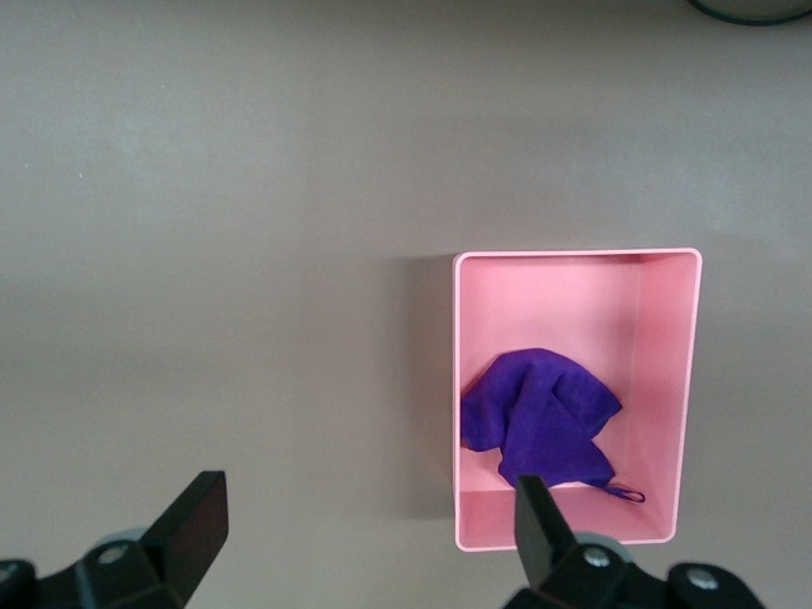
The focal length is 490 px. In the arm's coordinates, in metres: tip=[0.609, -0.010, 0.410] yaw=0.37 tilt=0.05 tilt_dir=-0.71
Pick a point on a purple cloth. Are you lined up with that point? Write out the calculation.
Purple cloth: at (537, 406)
Where the gripper would land: (388, 301)
Offset right in the image ≈ 0.171 m
Offset up in the image ≈ -0.121 m
Image right, in the arm's axes = (cos(yaw), sin(yaw)) = (cos(0.37), sin(0.37)) = (0.932, 0.362)
Image up, in the arm's axes = (-sin(yaw), cos(yaw)) = (-0.362, 0.932)
Move = offset right × image right + offset up × image up = 0.171 × (0.932, 0.362) + (-0.121) × (-0.362, 0.932) = (0.203, -0.051) m
New position = tip + move = (0.609, -0.010) + (0.203, -0.051) = (0.812, -0.061) m
Distance to move = √(0.203² + (-0.051)²) = 0.209 m
Lined up (within 0.02 m)? 0.209 ≥ 0.02, so no
